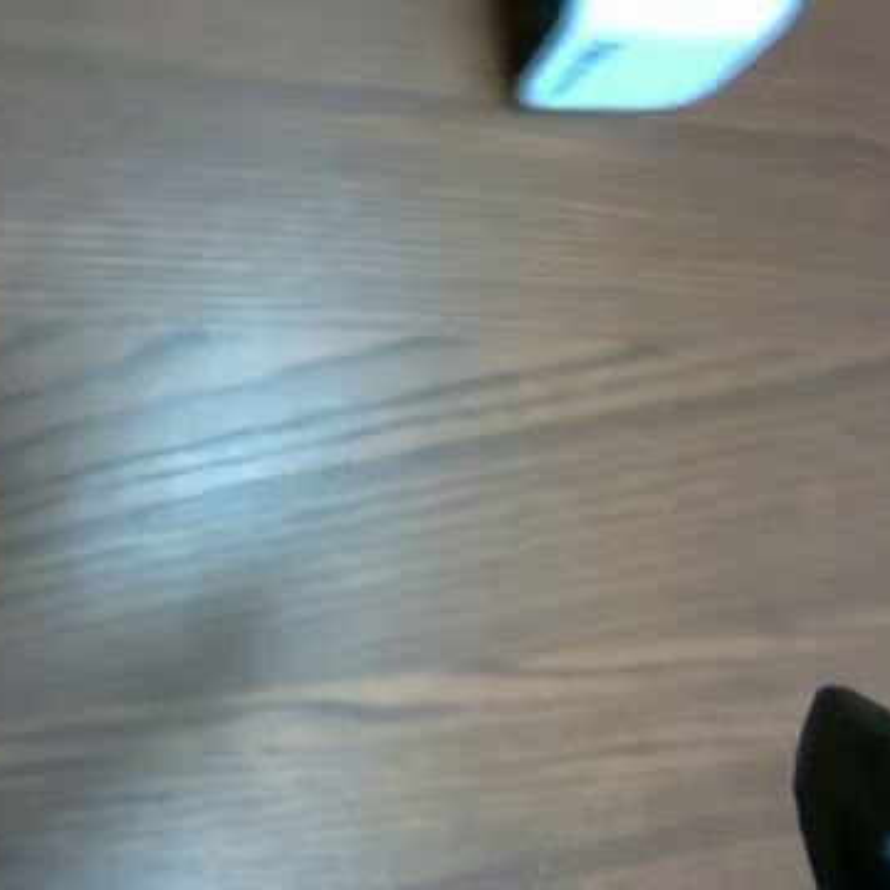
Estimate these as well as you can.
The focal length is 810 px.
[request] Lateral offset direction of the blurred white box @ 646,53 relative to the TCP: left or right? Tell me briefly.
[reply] Pretty sure it's right.
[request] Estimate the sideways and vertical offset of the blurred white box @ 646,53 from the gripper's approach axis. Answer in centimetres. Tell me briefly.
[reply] Move 9.9 cm right and 7.3 cm up.
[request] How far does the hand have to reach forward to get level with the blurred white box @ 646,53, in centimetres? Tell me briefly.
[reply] 24.0 cm from the fingertips.
